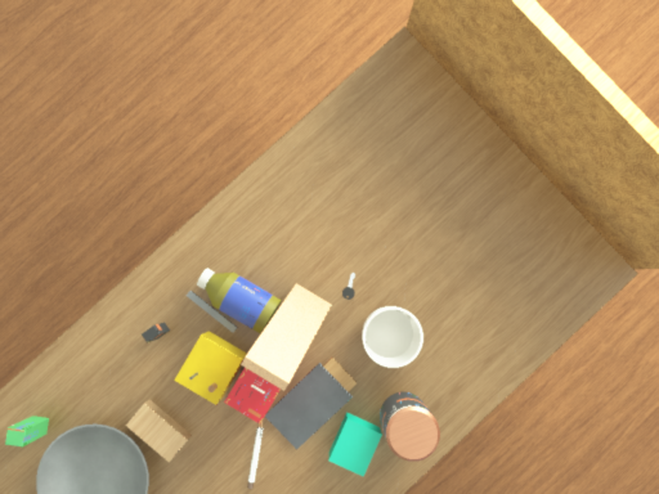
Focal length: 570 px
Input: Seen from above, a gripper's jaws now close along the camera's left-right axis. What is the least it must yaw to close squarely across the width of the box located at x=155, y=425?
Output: approx. 49°
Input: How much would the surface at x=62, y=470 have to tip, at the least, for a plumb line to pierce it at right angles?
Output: approx. 32°
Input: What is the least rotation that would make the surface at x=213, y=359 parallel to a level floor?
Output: approx. 0°
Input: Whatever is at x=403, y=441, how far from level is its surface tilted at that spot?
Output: approx. 0°
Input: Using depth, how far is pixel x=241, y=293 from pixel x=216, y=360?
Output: approx. 104 mm
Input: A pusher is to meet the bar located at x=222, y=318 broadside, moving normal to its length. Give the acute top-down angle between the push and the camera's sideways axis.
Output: approx. 51°
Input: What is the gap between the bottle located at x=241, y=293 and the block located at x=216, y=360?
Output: approx. 41 mm
